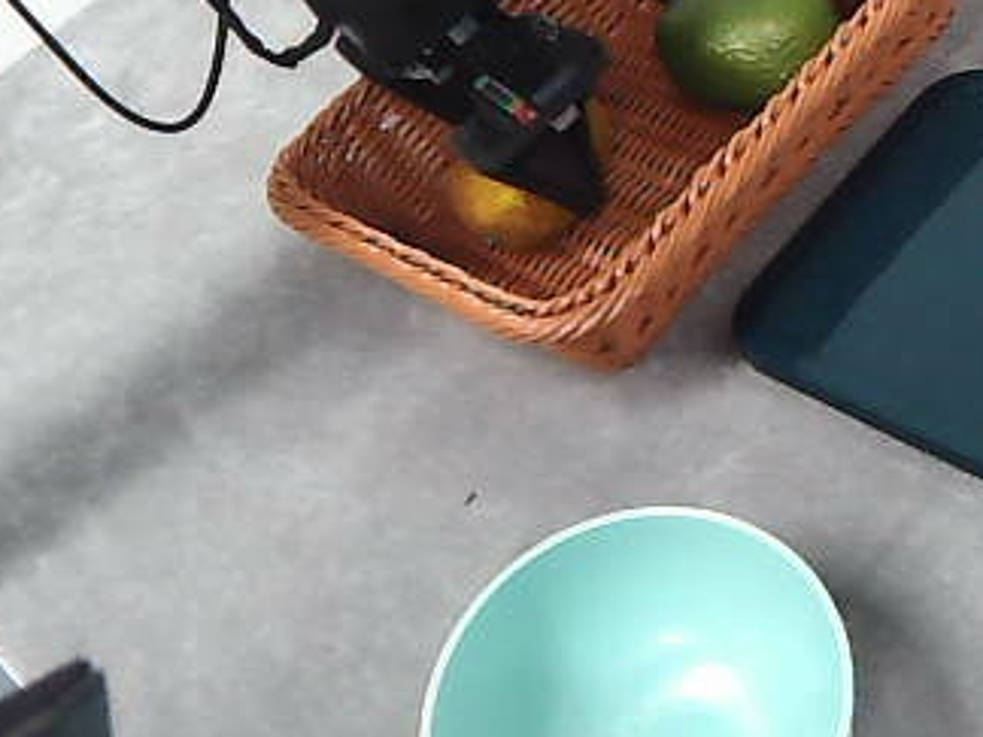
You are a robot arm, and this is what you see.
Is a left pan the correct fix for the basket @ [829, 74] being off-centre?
no
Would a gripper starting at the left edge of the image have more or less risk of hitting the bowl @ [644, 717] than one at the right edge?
less
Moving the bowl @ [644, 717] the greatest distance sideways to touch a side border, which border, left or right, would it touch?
left
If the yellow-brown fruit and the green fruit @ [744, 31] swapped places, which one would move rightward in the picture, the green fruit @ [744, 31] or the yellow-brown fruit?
the yellow-brown fruit
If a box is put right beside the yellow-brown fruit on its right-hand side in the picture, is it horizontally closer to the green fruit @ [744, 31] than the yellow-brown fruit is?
yes
